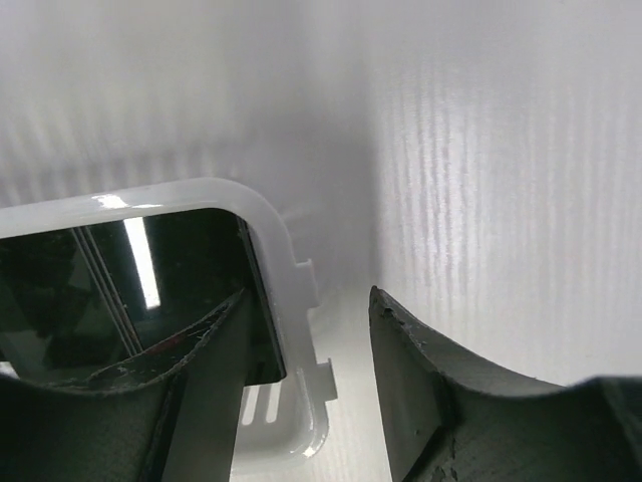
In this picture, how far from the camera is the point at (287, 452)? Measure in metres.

0.140 metres, roughly.

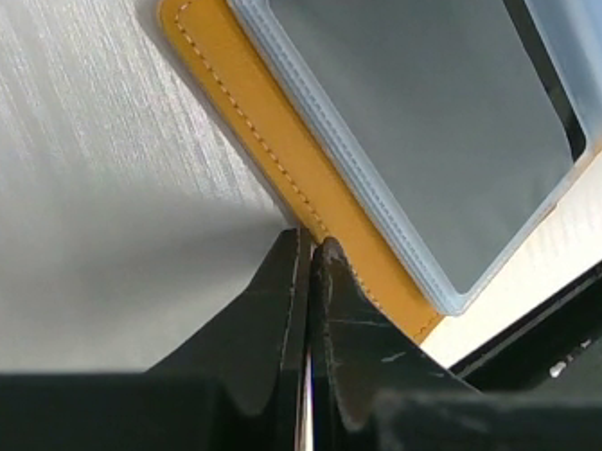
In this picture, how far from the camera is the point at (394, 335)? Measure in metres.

0.094 metres, roughly.

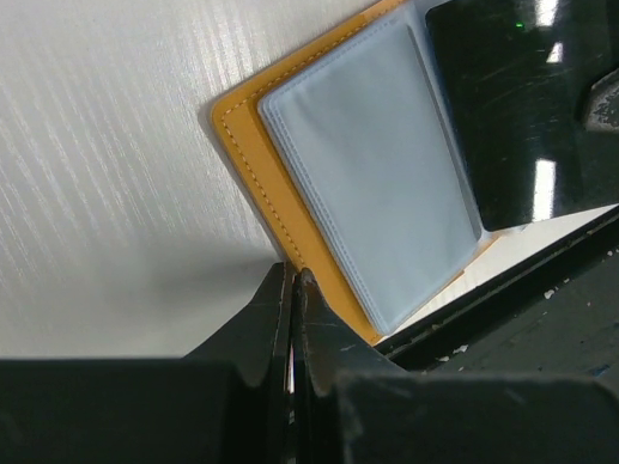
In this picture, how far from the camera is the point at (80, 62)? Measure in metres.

0.111 metres, roughly.

